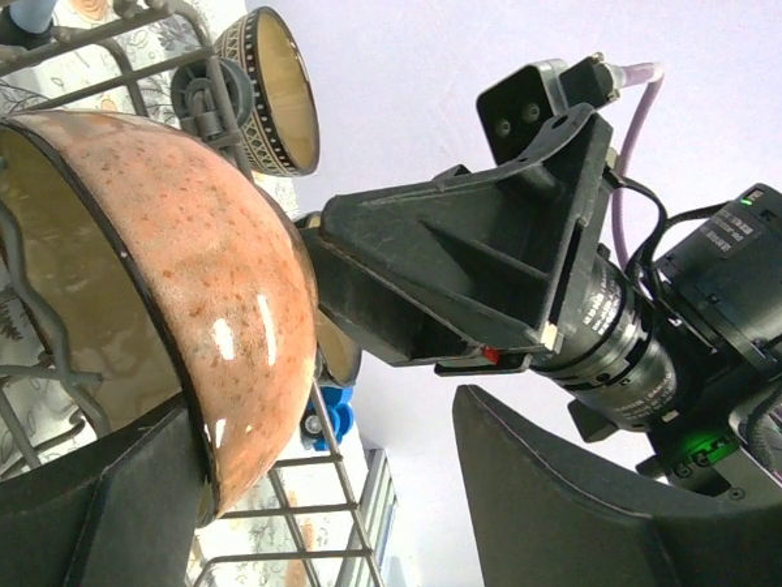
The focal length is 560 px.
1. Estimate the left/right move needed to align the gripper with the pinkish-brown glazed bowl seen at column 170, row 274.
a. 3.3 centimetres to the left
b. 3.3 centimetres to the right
a. 3.3 centimetres to the left
